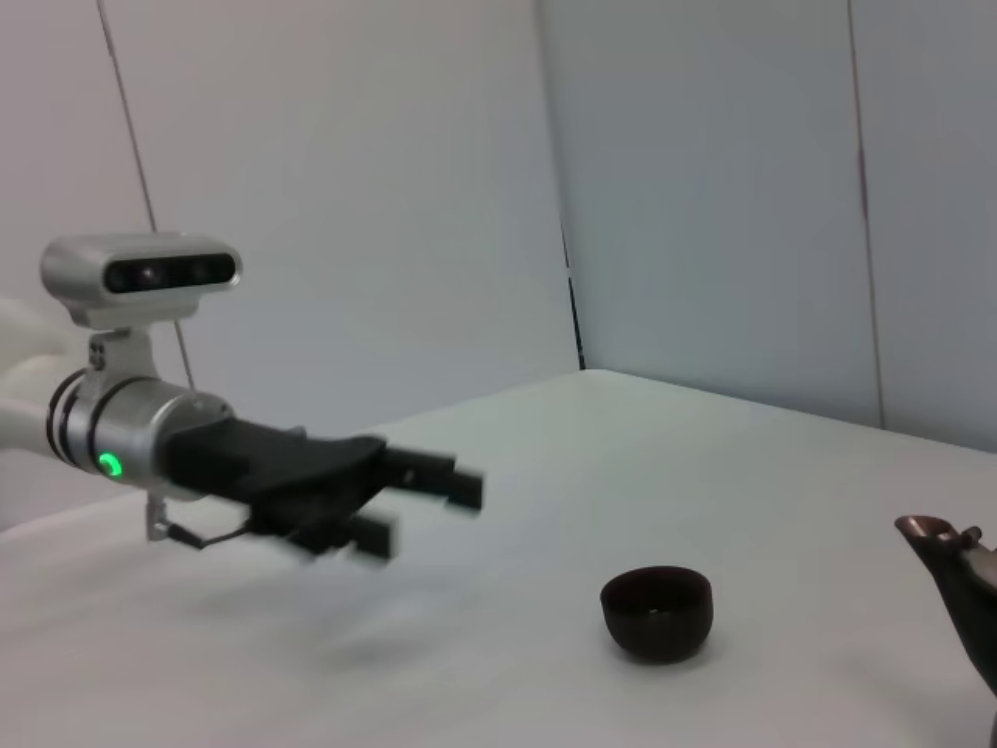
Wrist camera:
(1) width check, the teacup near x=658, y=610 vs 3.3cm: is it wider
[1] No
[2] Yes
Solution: [2] Yes
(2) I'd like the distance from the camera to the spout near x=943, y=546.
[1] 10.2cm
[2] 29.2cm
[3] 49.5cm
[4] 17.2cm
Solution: [2] 29.2cm
